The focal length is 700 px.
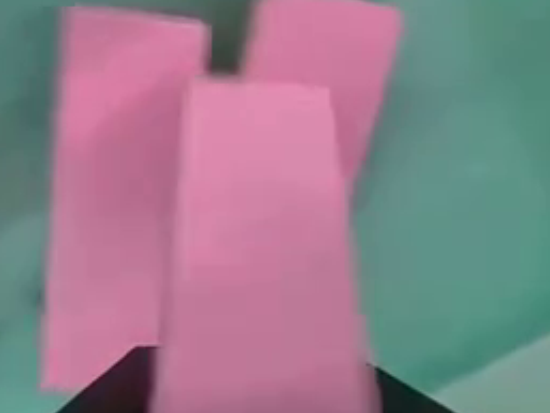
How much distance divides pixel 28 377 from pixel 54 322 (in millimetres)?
32

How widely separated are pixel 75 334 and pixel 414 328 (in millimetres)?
76

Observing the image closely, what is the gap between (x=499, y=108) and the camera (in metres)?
0.144

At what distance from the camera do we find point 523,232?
0.507 feet

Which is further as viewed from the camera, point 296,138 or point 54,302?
point 54,302

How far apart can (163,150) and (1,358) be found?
0.068 m

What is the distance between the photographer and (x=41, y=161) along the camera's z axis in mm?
132

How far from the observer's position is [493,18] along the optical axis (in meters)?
0.137

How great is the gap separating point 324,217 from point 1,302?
0.275ft

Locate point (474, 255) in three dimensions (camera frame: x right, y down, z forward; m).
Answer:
(0.042, 0.011, 0.155)

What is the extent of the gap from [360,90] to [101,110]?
4.3cm

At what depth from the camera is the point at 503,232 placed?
154mm

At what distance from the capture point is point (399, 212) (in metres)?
0.149

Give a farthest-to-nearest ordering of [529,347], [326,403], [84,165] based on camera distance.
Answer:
1. [529,347]
2. [84,165]
3. [326,403]

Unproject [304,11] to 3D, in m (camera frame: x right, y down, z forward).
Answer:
(0.004, -0.031, 0.114)

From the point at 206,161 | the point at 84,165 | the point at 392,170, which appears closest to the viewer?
the point at 206,161

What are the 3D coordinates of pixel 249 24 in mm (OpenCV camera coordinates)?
(-5, -30, 118)

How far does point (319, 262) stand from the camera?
8.9 cm

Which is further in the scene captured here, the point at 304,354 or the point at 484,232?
the point at 484,232

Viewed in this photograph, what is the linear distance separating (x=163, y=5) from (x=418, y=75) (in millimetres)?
50

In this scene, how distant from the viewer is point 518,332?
16.5 centimetres

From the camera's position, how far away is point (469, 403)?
171 millimetres

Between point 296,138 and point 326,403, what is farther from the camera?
point 296,138
